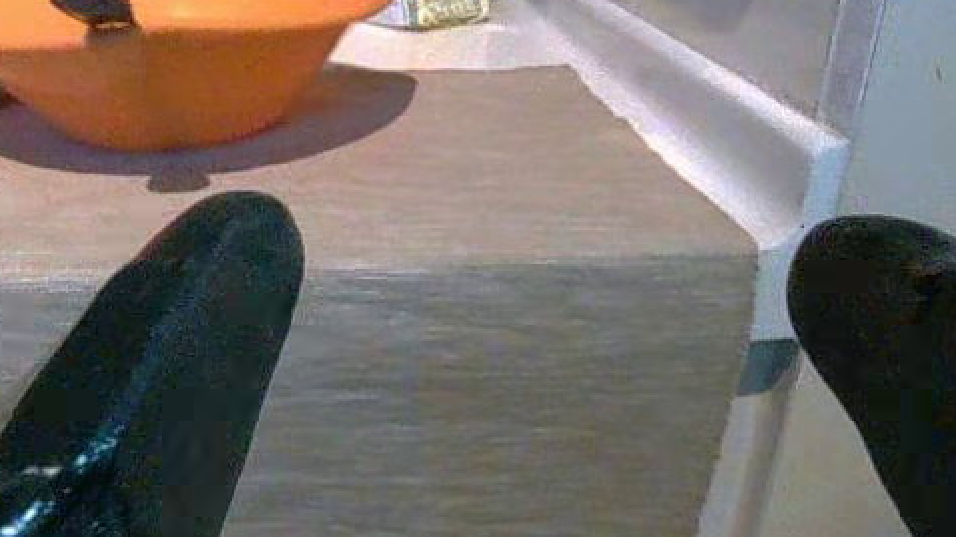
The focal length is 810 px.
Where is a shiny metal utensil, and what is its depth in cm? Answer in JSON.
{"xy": [97, 5], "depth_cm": 23.2}
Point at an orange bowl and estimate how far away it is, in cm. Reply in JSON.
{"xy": [119, 101], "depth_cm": 28.7}
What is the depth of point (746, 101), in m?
0.297
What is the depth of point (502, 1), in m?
0.678
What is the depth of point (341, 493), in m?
0.279
